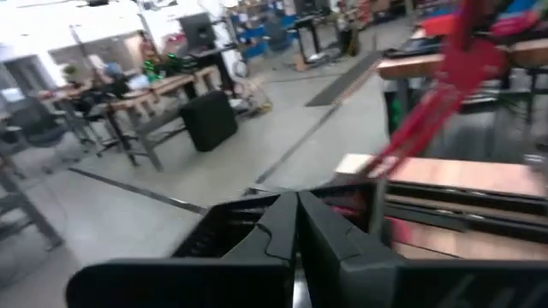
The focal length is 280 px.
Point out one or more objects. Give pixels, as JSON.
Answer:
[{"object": "black basket", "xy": [224, 239]}]

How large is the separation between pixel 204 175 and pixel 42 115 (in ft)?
6.799

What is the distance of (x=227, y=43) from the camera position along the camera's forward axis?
12.654 ft

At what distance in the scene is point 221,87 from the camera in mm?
3768

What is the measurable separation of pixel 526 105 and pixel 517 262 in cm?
232.8

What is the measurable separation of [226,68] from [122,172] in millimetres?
1851

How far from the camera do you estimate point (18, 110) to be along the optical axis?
9.430 feet

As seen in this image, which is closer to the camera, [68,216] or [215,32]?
[68,216]

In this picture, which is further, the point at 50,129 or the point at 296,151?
the point at 50,129

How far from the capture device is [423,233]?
391 millimetres

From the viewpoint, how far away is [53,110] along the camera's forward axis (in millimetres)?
3083

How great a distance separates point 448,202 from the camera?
0.410 metres

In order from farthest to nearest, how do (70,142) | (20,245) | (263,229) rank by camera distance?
(70,142), (20,245), (263,229)

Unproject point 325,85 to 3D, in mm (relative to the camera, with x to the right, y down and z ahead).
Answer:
(678, -951, 3762)

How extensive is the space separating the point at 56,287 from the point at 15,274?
52.7 cm

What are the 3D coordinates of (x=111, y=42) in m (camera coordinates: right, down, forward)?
(-2.022, -1.401, 3.380)

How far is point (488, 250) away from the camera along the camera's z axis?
34.1cm

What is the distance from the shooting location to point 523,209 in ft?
1.178
